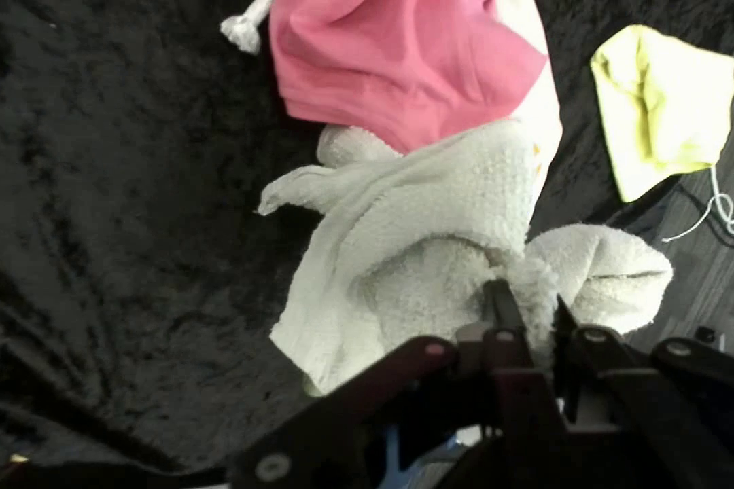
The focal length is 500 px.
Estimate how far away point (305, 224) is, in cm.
40.0
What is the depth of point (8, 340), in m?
0.337
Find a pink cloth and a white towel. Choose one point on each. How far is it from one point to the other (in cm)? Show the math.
Pink cloth: at (412, 70), depth ≈ 29.9 cm
White towel: at (418, 236), depth ≈ 17.3 cm
Offset across the image ≈ 10.3 cm
Depth offset = 29.9 - 17.3 = 12.6 cm
Distance = √(offset across the image² + depth offset²) = √(10.3² + 12.6²) = 16.3 cm
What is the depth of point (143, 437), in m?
0.395
